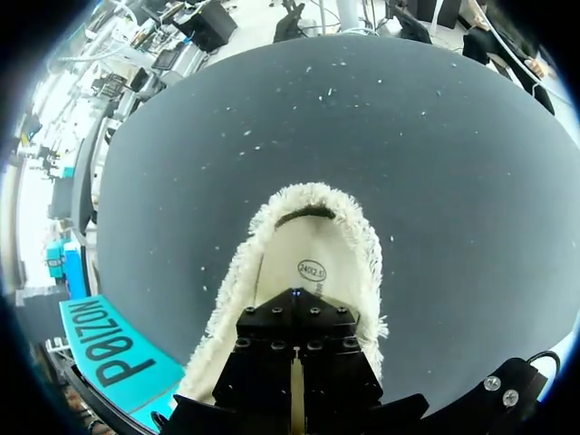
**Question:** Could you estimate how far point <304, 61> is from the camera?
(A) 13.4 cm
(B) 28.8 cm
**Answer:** (A) 13.4 cm

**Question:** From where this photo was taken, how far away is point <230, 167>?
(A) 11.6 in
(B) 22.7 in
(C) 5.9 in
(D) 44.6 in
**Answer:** (C) 5.9 in

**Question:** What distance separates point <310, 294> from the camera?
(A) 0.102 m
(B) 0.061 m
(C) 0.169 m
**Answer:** (A) 0.102 m

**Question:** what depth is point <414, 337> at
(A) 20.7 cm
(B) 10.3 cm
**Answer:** (B) 10.3 cm

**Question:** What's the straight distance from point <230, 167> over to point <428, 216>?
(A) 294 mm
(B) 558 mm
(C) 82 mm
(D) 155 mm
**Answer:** (D) 155 mm

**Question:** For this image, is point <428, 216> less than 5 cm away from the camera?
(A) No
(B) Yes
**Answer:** (A) No

